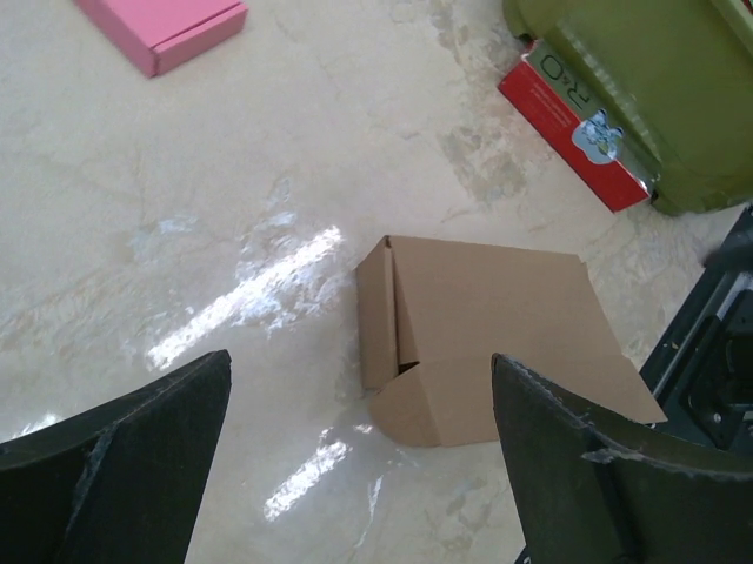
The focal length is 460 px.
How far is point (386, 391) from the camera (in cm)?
28.9
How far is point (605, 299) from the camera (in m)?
0.451
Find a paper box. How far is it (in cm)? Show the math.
Position in the image: (555, 100)
Edge pixels: (519, 62), (645, 197)
Apparent span = √((645 - 519)² + (197 - 62)²) = 185 px
Physical span ≈ 18.2 cm
Distance from the camera = focal length · physical span / apparent span = 460 · 18.2 / 185 = 45.3 cm
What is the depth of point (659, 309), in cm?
48.2
